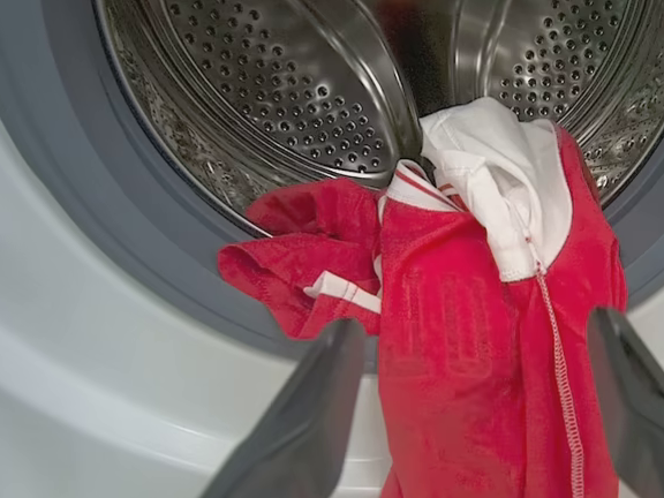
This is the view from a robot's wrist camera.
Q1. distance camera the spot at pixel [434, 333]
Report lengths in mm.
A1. 263 millimeters.

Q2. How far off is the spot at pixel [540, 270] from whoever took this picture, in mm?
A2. 250 millimeters.

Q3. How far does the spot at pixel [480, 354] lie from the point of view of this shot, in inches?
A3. 10.2 inches.

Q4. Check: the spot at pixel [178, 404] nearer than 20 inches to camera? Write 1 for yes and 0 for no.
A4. 1

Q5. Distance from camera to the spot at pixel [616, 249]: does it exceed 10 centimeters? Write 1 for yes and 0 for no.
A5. 1

